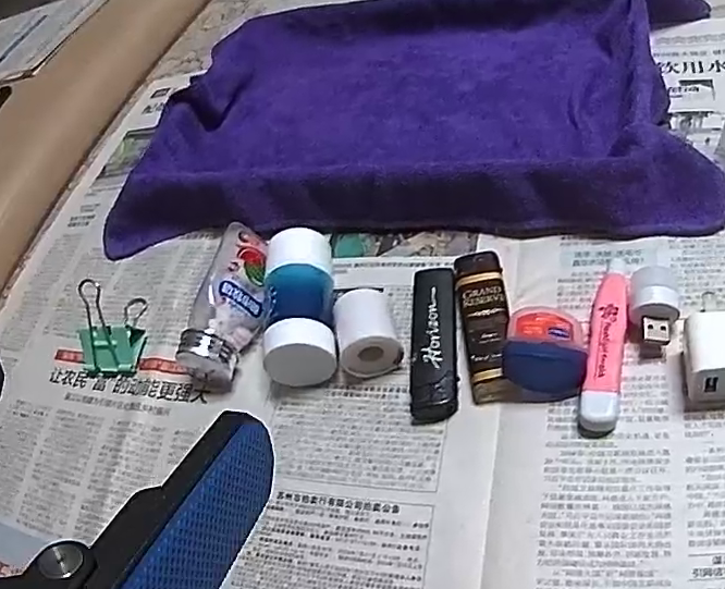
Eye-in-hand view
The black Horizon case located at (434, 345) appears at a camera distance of 30.1 cm.
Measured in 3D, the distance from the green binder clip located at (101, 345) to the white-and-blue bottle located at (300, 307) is 14.6 cm.
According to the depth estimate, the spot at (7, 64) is 67.7 cm from the camera.
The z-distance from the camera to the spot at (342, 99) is 46.8 cm.
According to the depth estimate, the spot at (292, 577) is 26.6 cm from the camera.
